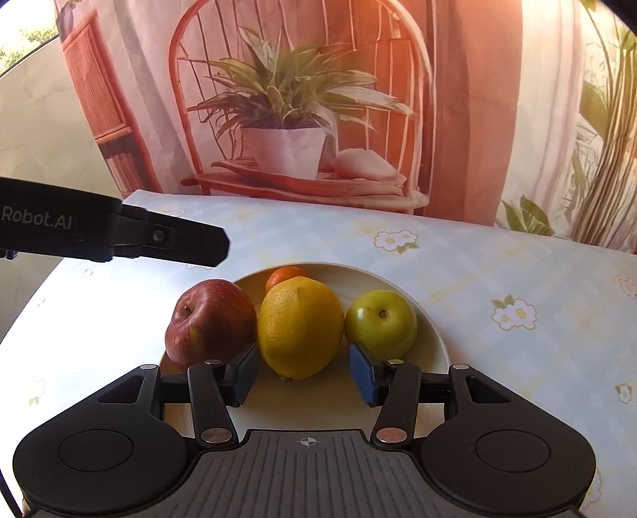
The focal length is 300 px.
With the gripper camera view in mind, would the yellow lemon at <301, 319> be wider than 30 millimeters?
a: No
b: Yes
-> b
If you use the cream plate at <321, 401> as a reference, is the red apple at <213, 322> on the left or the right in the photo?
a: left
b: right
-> a
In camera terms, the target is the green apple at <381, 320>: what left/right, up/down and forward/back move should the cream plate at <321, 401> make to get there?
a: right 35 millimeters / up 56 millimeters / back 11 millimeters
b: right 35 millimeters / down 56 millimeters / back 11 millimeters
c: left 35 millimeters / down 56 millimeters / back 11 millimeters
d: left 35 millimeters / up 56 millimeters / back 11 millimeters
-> a
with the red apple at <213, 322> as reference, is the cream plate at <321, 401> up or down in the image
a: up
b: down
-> b
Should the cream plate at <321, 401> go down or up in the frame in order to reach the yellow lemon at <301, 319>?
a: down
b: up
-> b
